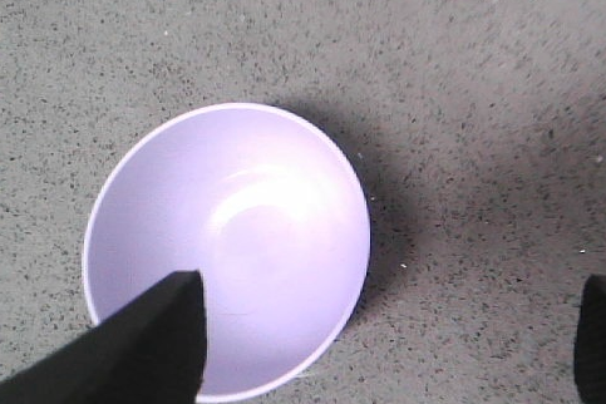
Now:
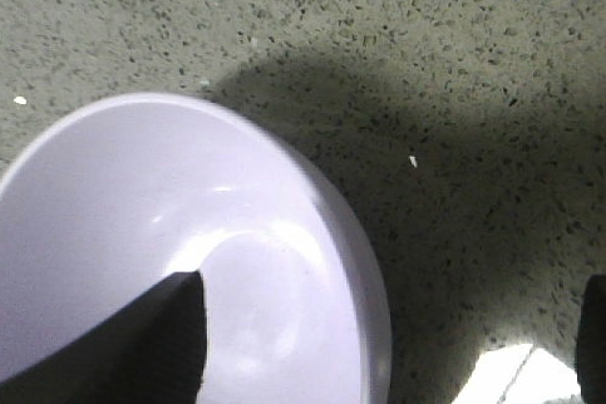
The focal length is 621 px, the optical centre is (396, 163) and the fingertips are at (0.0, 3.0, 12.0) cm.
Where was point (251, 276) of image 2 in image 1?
[262, 228]
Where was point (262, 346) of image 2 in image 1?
[269, 271]
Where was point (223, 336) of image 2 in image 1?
[242, 269]
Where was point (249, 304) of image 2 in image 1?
[261, 245]
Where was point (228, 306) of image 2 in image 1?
[245, 248]
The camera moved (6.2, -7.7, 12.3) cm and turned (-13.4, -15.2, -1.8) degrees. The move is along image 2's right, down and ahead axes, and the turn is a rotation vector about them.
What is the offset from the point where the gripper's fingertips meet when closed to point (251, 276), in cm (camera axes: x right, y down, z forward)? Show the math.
Same point in image 1: (262, 228)
Lens distortion: small
Without the rotation = (262, 228) rotated by (13.4, 15.2, 1.8) degrees = (430, 80)
Disparity in y = 80 - 276 = -196 px
Pixels from centre = 80 - 163 = -83 px
Depth = (focal length * move down - pixels from centre * move ahead) / disparity = (621 * (-7.7) - (-83) * 12.3) / (-196) = (-4781.7 - (-1020.9)) / (-196) = -3760.8 / (-196) = 19.2 cm
Right of the camera = (x - centre x) * depth / focal length = (251 - 396) * 19.2 / 621 = -4.5 cm
Down from the camera = (y - centre y) * depth / focal length = (276 - 163) * 19.2 / 621 = 3.5 cm
Offset = (right, down, depth) - fingertips = (-4.5, 3.5, 19.2) - (0.0, 3.0, 12.0) = (-4.5, 0.5, 7.2) cm
Between the fingers? no
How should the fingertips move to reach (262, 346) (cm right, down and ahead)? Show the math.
Same point in image 1: (269, 271)
Lens distortion: small
Without the rotation = (269, 271) rotated by (13.4, 15.2, 1.8) degrees = (436, 122)
Disparity in y = 122 - 346 = -224 px
Pixels from centre = 122 - 163 = -41 px
Depth = (focal length * move down - pixels from centre * move ahead) / disparity = (621 * (-7.7) - (-41) * 12.3) / (-224) = (-4781.7 - (-504.3)) / (-224) = -4277.4 / (-224) = 19.1 cm
Right of the camera = (x - centre x) * depth / focal length = (262 - 396) * 19.1 / 621 = -4.1 cm
Down from the camera = (y - centre y) * depth / focal length = (346 - 163) * 19.1 / 621 = 5.6 cm
Offset = (right, down, depth) - fingertips = (-4.1, 5.6, 19.1) - (0.0, 3.0, 12.0) = (-4.1, 2.6, 7.1) cm
Between the fingers? no
